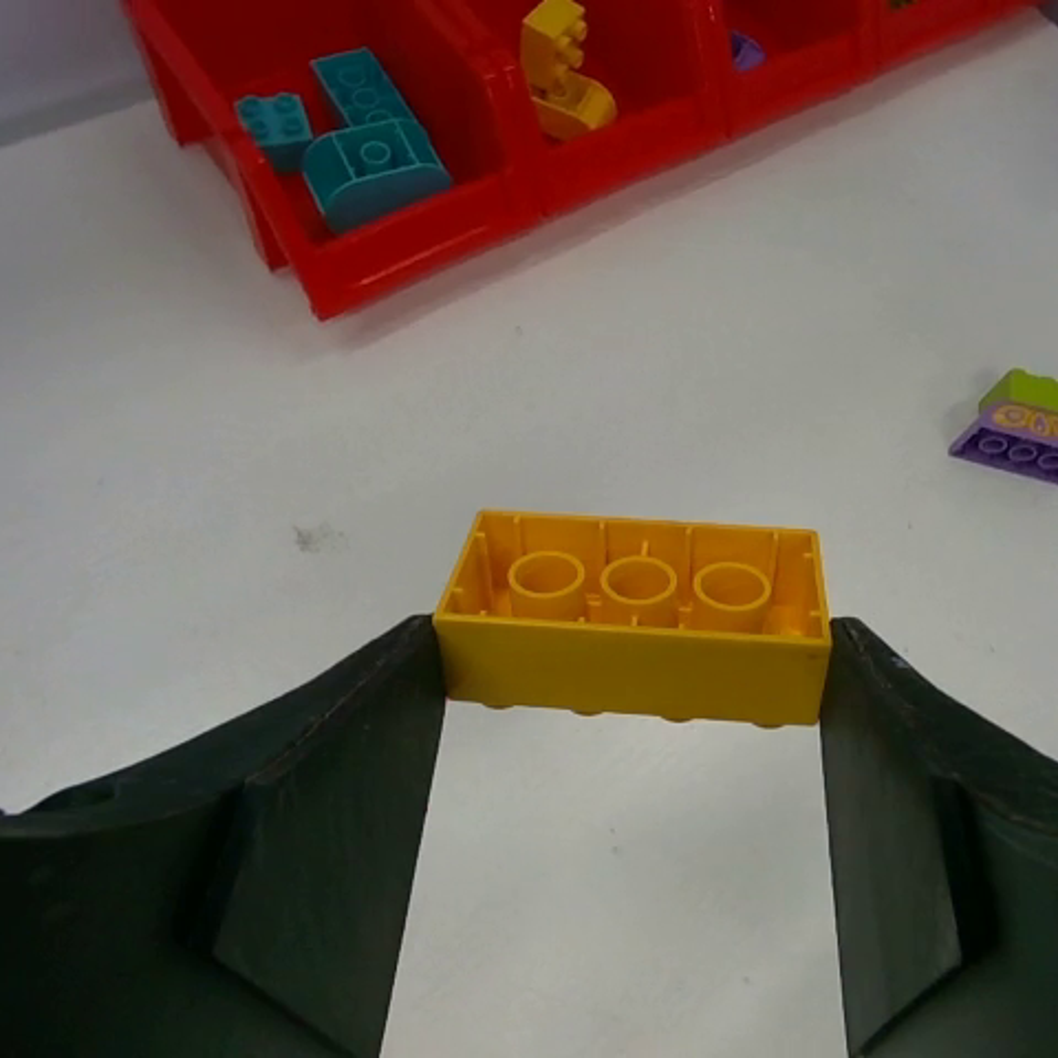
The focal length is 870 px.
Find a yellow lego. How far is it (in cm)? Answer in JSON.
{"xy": [569, 611], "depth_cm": 14.3}
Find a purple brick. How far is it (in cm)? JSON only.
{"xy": [1017, 439], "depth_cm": 41.8}
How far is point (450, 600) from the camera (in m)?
0.14
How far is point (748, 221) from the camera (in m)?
0.48
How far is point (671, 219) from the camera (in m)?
0.47
